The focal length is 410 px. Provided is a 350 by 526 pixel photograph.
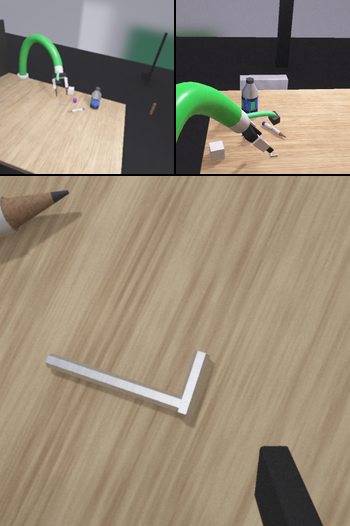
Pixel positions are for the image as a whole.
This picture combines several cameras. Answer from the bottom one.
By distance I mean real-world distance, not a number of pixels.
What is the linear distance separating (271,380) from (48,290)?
3.99 inches

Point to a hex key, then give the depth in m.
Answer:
[137, 387], 0.158 m

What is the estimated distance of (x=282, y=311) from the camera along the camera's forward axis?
0.530 ft

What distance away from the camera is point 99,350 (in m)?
0.170

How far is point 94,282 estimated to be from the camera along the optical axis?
0.579ft

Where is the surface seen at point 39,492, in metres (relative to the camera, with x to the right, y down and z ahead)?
(-0.054, 0.056, 0.161)

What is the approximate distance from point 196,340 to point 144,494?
0.062m

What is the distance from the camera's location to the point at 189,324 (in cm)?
16.6

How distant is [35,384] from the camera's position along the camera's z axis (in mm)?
171

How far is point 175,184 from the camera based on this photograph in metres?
0.180

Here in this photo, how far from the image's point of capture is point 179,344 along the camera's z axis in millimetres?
165

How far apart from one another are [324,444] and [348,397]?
19 mm

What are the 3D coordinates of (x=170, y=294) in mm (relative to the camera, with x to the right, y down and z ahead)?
(-2, -23, 170)

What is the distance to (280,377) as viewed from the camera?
6.17 inches

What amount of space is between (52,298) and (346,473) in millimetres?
134
